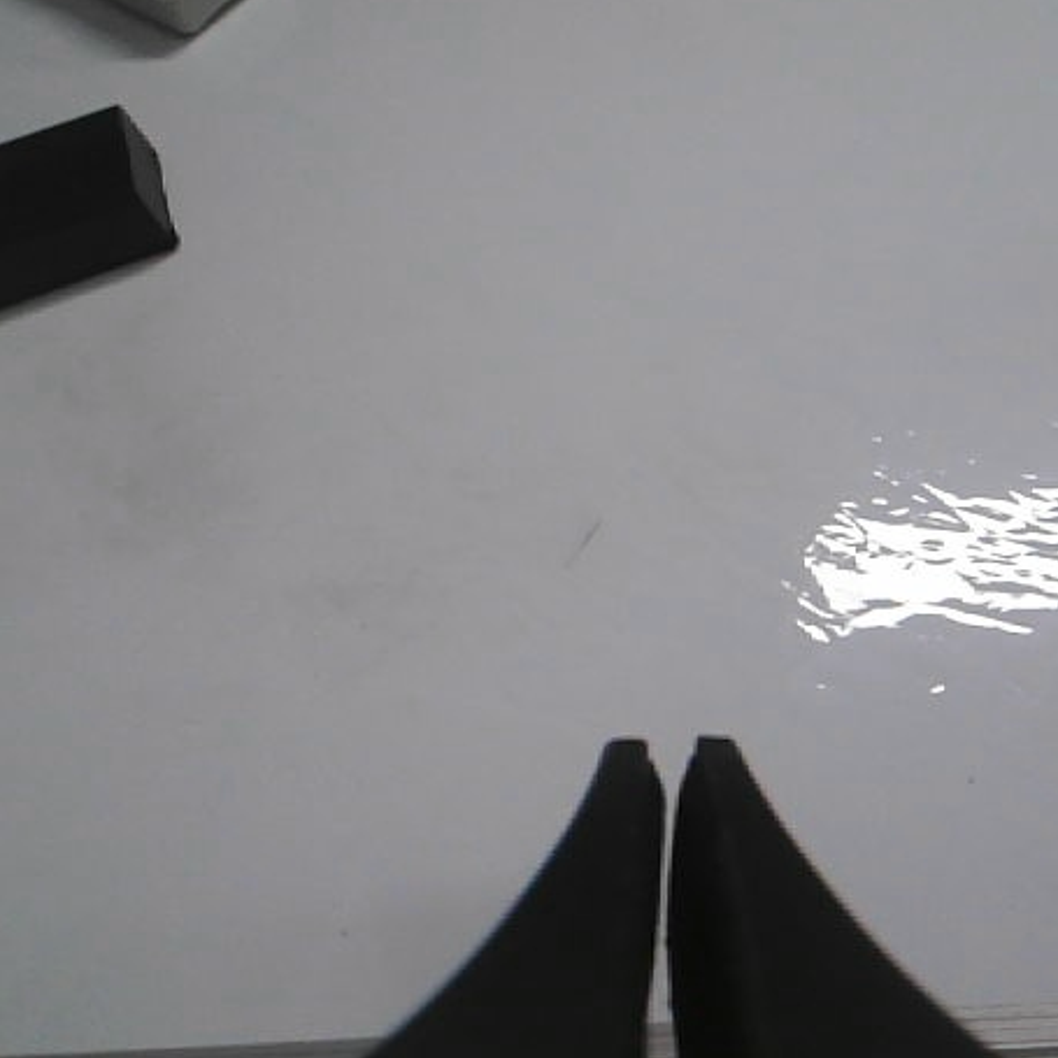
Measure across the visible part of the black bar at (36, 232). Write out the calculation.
Actual size ≈ 5.2 cm
Edge pixels: (5, 142), (57, 291)
Size in pixels = √((57 - 5)² + (291 - 142)²) = 158 px
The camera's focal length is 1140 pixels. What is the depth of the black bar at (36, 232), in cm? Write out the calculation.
Depth = focal length × actual size / size in pixels = 1140 × 5.2 / 158 = 37.5 cm
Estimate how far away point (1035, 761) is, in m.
0.292
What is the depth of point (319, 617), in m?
0.336
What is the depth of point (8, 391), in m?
0.390
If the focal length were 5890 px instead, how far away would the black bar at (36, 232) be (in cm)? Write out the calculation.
Depth = focal length × actual size / size in pixels = 5890 × 5.2 / 158 = 193.8 cm
